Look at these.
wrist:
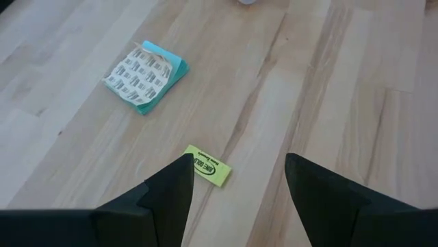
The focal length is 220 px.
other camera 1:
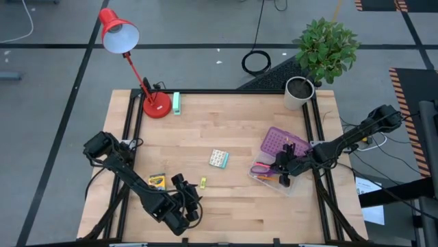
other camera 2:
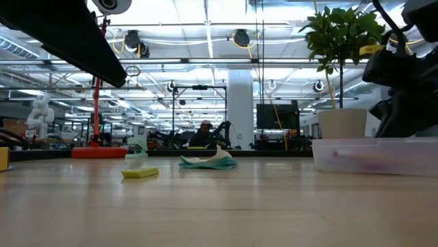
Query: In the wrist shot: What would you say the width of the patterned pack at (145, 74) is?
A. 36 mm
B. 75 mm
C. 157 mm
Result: B.
